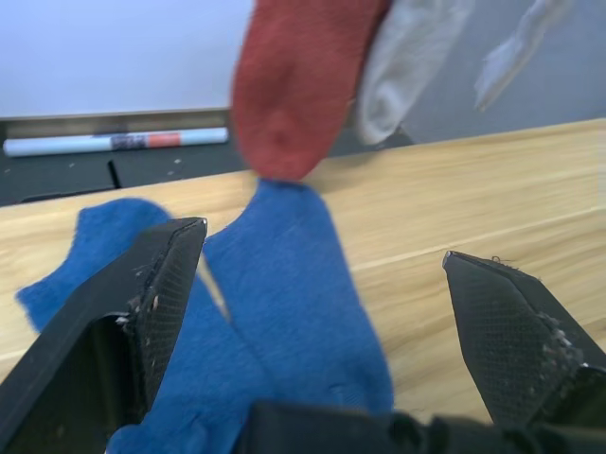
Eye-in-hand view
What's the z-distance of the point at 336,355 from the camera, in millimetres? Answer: I'd say 192 millimetres.
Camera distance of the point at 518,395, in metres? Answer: Looks like 0.073 metres.
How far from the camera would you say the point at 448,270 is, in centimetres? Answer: That's 10.8 centimetres.
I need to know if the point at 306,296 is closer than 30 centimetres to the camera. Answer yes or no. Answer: yes
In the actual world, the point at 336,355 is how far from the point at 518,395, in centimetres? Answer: Estimated: 12.6 centimetres.
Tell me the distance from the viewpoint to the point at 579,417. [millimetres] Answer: Somewhere near 62 millimetres.
